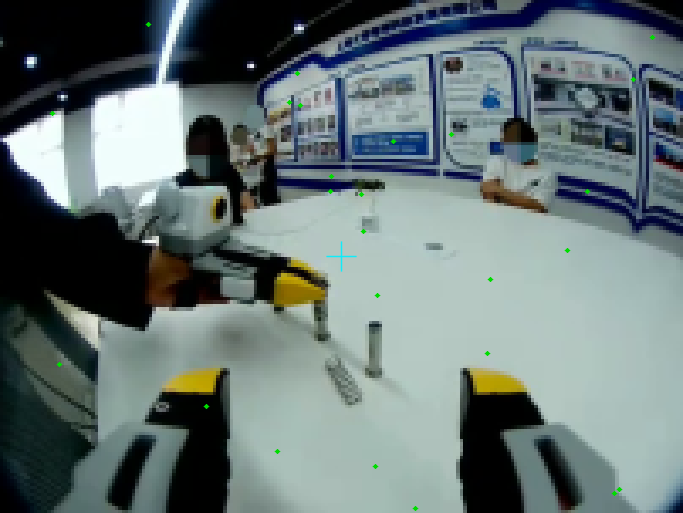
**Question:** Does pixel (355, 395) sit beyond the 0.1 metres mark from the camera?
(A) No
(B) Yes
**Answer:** B

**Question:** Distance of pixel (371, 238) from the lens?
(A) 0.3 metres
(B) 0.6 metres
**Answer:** B

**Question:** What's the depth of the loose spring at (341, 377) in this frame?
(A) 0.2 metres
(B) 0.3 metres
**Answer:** A

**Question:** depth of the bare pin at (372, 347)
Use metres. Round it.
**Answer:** 0.2 metres

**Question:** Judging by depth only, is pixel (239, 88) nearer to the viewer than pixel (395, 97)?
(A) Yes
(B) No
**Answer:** B

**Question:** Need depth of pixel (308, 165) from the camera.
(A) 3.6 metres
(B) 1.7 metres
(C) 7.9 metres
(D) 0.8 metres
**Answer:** A

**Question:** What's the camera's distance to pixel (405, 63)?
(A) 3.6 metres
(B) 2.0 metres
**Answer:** B

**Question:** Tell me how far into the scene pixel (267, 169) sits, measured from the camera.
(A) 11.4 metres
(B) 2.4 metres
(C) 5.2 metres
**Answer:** B

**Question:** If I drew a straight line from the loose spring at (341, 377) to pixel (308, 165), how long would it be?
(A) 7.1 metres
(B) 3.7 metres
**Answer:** B

